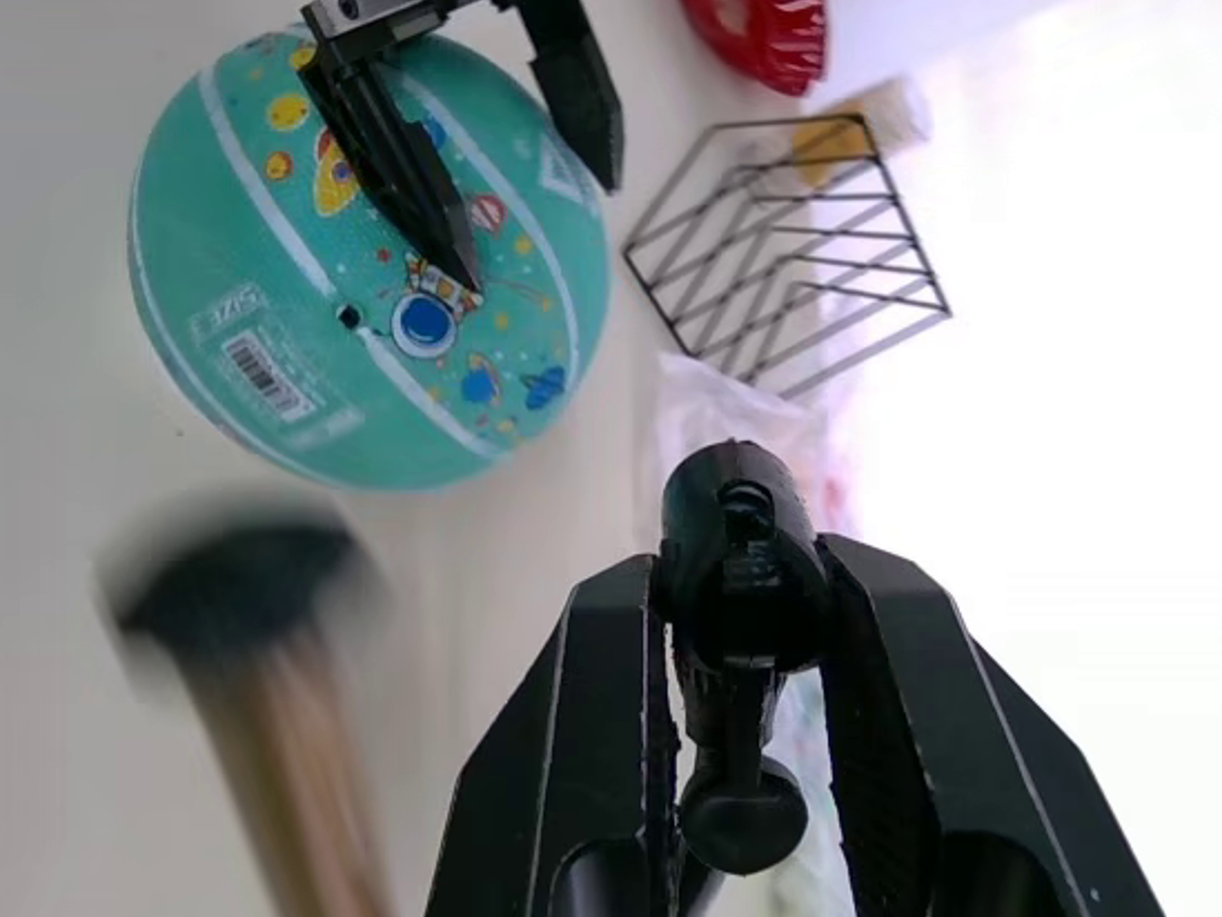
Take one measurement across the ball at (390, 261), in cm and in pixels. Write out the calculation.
True size ≈ 16.4 cm
Edges: (130, 248), (608, 273)
Size in the image = √((608 − 130)² + (273 − 248)²) = 479 px
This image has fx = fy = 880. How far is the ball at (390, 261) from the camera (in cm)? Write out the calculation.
Distance = focal length × true size ÷ size in the image = 880 × 16.4 ÷ 479 = 30.1 cm
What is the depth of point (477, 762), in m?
0.068
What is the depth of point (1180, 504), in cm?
67.0
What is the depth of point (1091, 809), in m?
0.062
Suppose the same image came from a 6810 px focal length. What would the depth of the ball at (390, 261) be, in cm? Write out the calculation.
Distance = focal length × true size ÷ size in the image = 6810 × 16.4 ÷ 479 = 233.2 cm
